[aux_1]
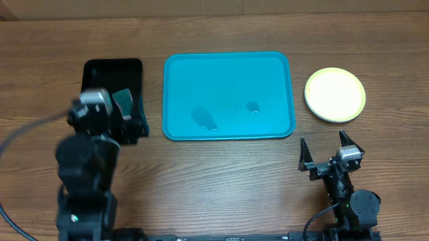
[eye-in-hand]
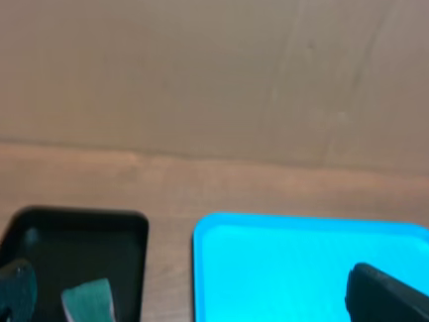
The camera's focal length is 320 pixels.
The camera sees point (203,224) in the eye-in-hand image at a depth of 494 mm.
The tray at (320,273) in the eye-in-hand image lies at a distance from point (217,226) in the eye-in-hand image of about 163 mm.
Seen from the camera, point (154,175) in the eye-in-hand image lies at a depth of 585 mm.
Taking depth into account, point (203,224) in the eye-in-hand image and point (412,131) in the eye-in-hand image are 454 mm apart.
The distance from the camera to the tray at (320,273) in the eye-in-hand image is 472 mm.
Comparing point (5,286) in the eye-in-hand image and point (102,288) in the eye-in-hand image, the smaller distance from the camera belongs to point (5,286) in the eye-in-hand image.
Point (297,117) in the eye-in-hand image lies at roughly 613 mm from the camera.
